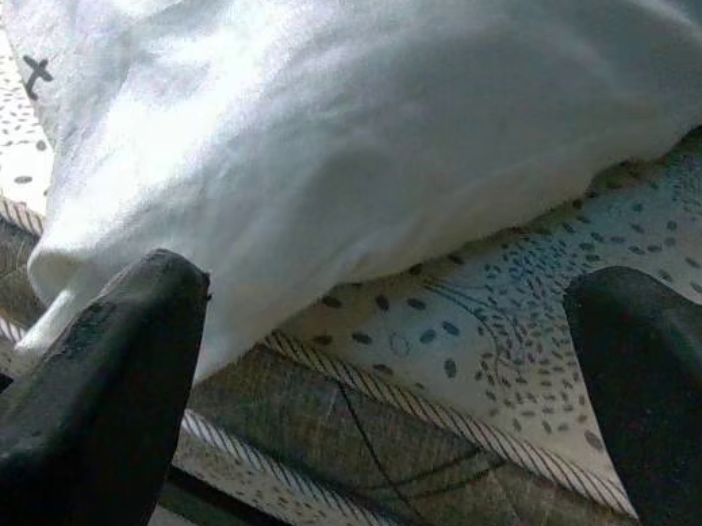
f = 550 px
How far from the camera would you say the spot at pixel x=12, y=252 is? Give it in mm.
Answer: 276 millimetres
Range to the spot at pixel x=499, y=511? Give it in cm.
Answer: 23.4 centimetres
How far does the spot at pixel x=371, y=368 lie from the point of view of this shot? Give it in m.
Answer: 0.238 metres
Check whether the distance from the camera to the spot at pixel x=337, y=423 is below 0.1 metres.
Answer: no
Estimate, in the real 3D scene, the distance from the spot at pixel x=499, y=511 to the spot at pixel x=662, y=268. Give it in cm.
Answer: 15.0 centimetres
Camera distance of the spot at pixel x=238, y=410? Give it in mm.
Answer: 265 millimetres
